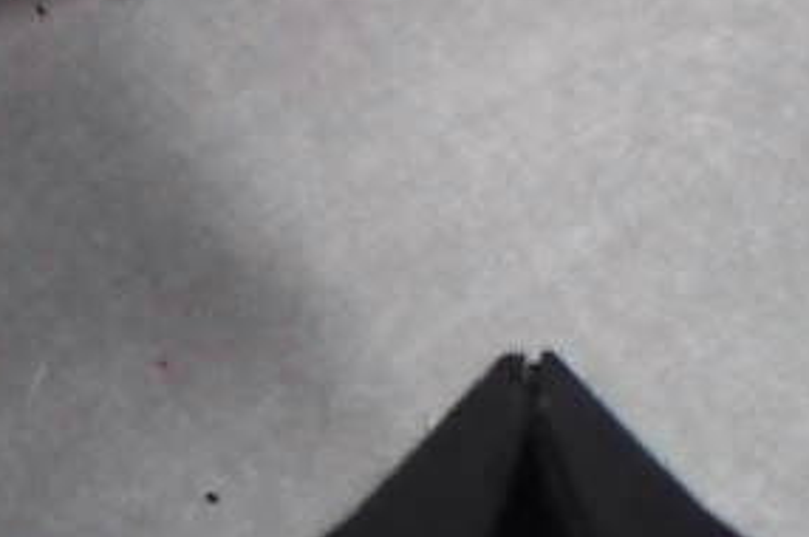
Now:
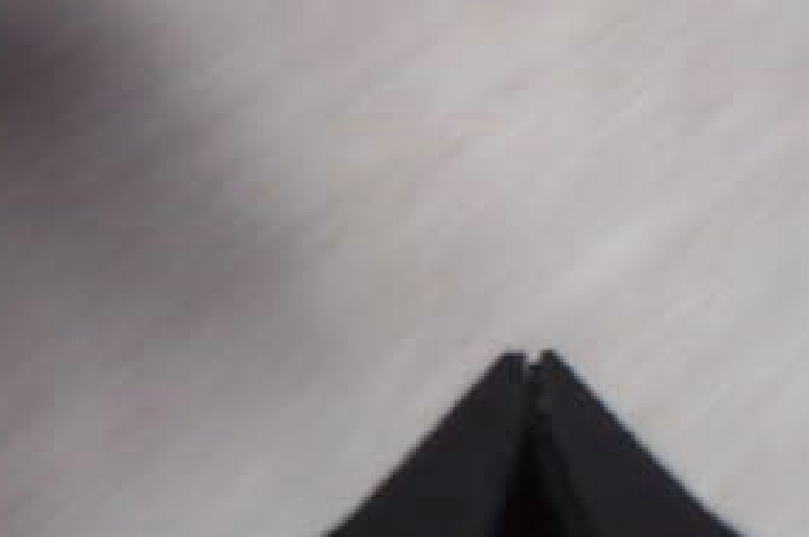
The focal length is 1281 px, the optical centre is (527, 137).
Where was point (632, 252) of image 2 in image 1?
[598, 247]
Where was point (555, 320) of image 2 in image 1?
[530, 302]
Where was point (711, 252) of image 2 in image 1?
[669, 248]
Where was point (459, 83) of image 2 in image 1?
[447, 110]
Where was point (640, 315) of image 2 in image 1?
[606, 299]
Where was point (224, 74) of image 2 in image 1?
[250, 105]
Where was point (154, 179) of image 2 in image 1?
[189, 186]
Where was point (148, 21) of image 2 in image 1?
[189, 64]
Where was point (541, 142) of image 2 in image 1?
[518, 157]
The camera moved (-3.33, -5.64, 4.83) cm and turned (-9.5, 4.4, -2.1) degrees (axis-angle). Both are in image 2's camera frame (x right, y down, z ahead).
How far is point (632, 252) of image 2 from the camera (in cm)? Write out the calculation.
In image 1: (598, 247)
Lens distortion: small
With the camera's turn undone = (598, 247) rotated by (9.5, -4.4, 2.1) degrees = (499, 35)
Disparity in y = 35 - 252 = -217 px
Pixels from centre = 35 - 137 = -102 px
Depth = (focal length × move down - pixels from centre × move ahead) / disparity = (1281 × (-5.64) - (-102) × 4.83) / (-217) = (-7224.84 - (-492.66)) / (-217) = -6732.18 / (-217) = 31.0 cm
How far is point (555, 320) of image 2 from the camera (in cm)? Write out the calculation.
In image 1: (530, 302)
Lens distortion: small
With the camera's turn undone = (530, 302) rotated by (9.5, -4.4, 2.1) degrees = (429, 87)
Disparity in y = 87 - 320 = -233 px
Pixels from centre = 87 - 137 = -50 px
Depth = (focal length × move down - pixels from centre × move ahead) / disparity = (1281 × (-5.64) - (-50) × 4.83) / (-233) = (-7224.84 - (-241.5)) / (-233) = -6983.34 / (-233) = 30.0 cm
